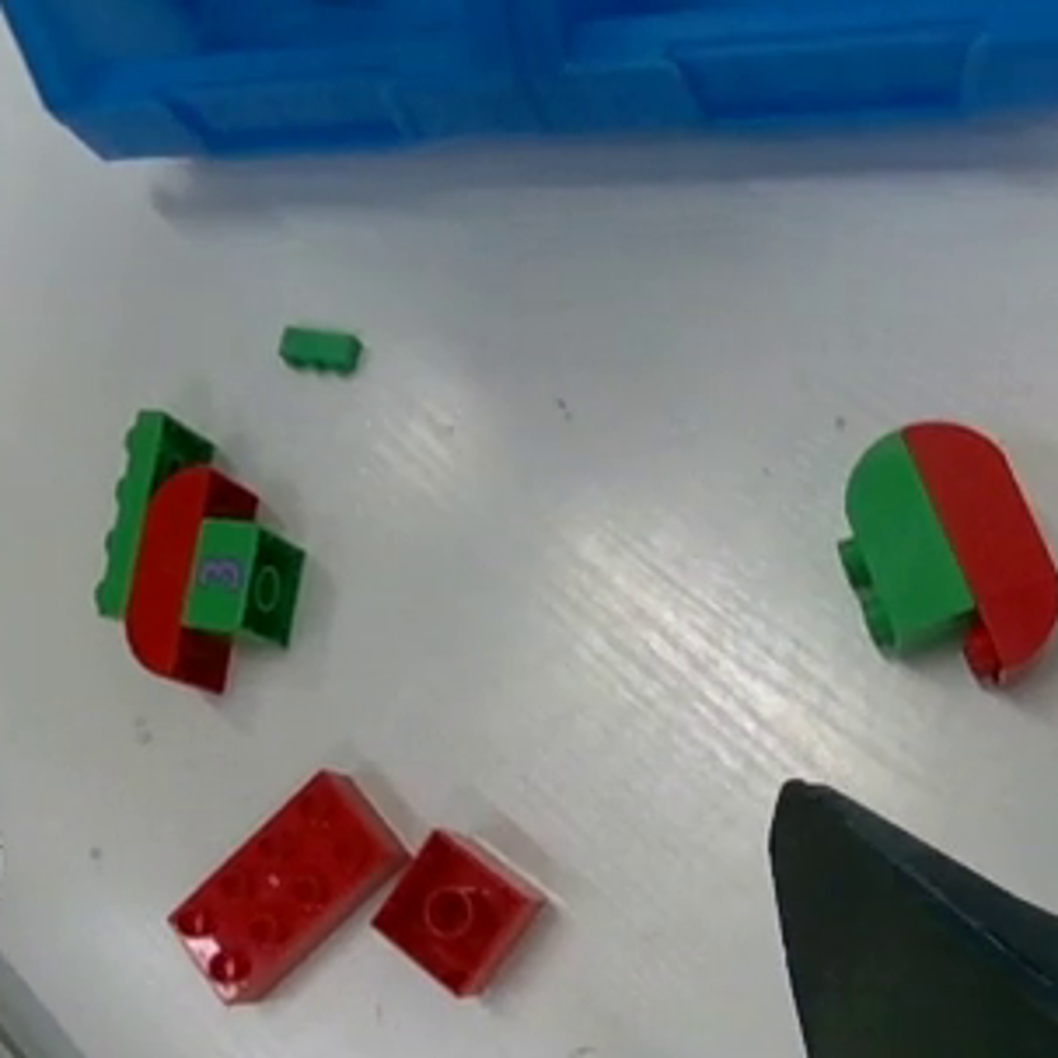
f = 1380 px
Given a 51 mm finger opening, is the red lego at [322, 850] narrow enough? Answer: Yes
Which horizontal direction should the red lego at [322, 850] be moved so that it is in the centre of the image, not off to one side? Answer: right
